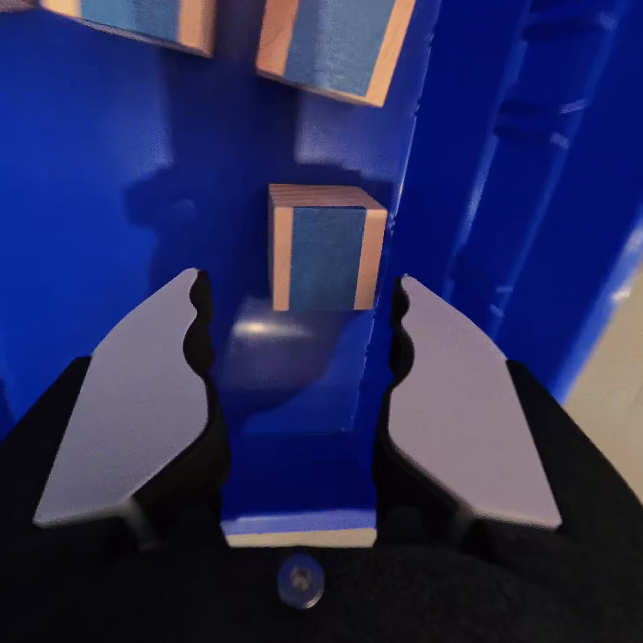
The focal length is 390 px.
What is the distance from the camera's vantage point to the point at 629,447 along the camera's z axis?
0.35 meters

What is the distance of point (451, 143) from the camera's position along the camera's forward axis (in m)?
0.13

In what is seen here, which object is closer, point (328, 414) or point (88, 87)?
point (88, 87)

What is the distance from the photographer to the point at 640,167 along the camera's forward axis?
0.264 ft

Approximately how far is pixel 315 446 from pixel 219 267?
0.392 feet

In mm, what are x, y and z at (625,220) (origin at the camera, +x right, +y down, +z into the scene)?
(63, -21, 84)

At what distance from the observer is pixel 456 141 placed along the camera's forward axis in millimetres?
132

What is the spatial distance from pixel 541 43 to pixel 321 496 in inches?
7.88

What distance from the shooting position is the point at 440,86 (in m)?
0.14

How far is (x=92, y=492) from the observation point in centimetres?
6.1

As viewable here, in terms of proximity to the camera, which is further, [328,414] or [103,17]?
[328,414]

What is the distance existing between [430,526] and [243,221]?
0.439 feet

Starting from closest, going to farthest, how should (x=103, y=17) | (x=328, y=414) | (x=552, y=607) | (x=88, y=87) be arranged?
(x=552, y=607), (x=103, y=17), (x=88, y=87), (x=328, y=414)

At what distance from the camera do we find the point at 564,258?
98 millimetres

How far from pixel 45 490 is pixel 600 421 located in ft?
1.03

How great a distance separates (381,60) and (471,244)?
6.1 cm

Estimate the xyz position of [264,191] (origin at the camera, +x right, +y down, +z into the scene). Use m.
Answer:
(-0.024, -0.054, 0.160)

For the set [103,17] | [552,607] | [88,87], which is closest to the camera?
[552,607]

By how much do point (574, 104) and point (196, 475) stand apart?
113 millimetres

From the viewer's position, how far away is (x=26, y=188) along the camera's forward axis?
14.5 centimetres

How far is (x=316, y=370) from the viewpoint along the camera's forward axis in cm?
21.2

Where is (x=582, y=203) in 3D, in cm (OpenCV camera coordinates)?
(6.0, -2.7, 9.3)
